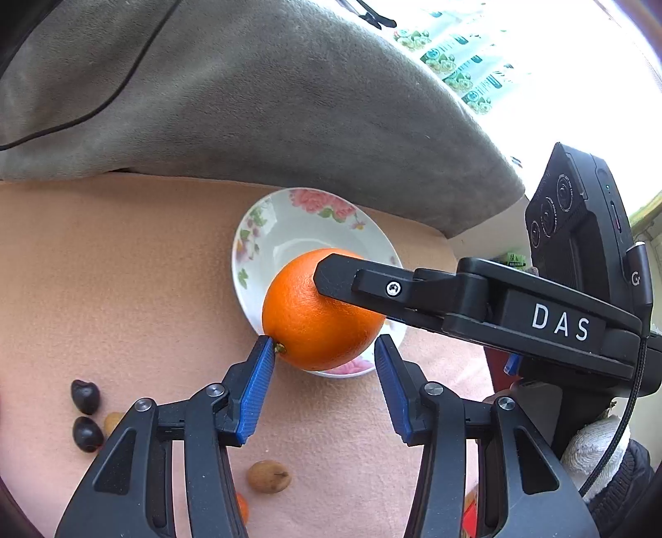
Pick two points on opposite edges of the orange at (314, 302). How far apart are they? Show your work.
True size ~ 5.7 cm
Edges: (296, 257), (341, 364)
Size in pixels = sqrt((341 - 296)**2 + (364 - 257)**2) = 116 px
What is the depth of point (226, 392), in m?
0.072
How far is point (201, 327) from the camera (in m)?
0.169
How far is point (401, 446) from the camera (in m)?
0.206
